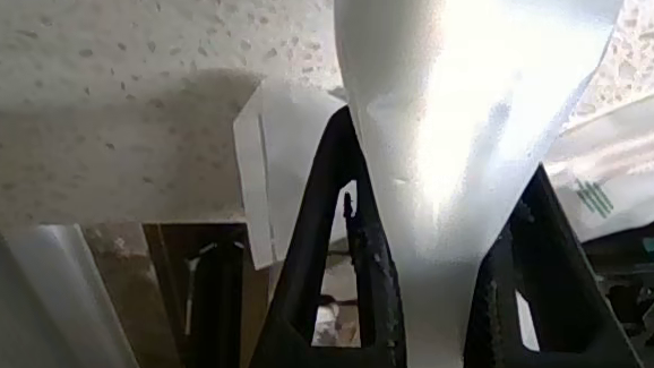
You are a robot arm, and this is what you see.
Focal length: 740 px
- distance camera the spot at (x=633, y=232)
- ~374 mm.
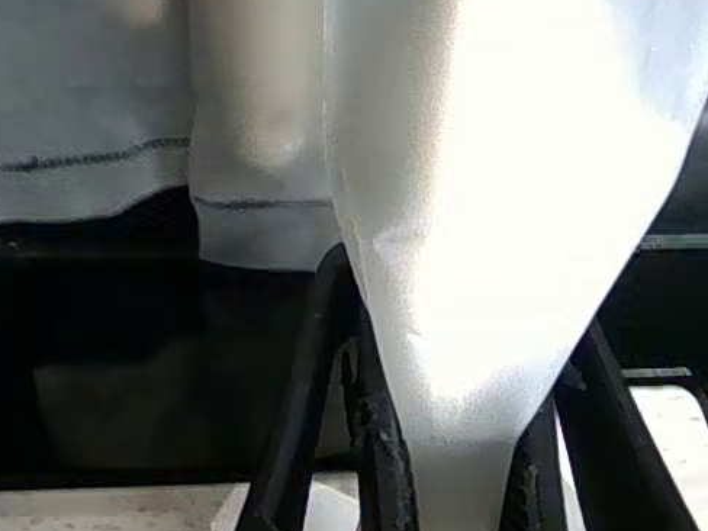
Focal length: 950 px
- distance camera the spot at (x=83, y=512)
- ~243 mm.
